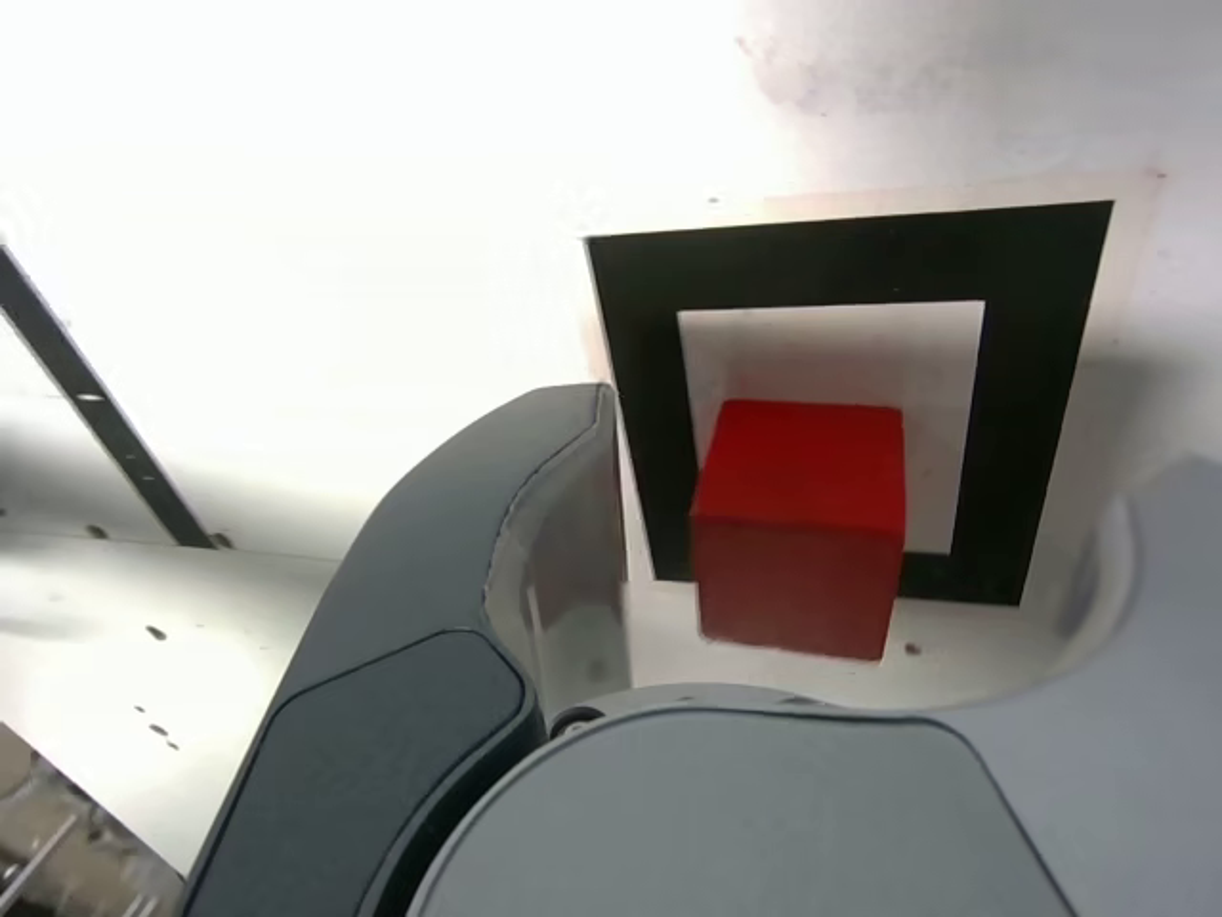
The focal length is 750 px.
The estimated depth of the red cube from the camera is 149 mm.
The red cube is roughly 40 mm across.
